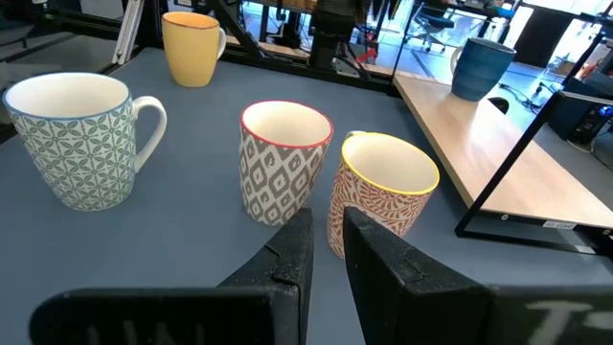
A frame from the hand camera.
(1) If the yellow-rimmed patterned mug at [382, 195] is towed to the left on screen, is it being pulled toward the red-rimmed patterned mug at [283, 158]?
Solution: yes
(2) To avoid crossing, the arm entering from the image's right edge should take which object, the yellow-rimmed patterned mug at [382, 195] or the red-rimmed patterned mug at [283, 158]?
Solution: the yellow-rimmed patterned mug
